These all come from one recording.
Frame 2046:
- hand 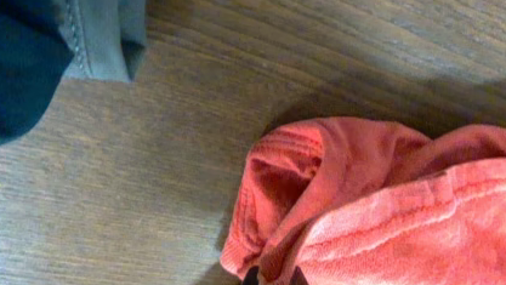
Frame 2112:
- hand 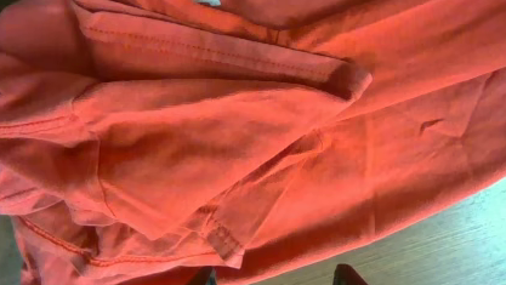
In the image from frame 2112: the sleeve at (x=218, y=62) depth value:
21 cm
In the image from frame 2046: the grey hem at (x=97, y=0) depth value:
11 cm
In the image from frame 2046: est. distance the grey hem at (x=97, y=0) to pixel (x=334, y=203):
10 cm
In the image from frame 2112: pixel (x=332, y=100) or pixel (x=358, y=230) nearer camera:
pixel (x=332, y=100)
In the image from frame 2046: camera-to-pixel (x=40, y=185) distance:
16 cm
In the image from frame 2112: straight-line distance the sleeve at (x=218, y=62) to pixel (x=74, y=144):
8 cm
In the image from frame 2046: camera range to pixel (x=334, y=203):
13 cm
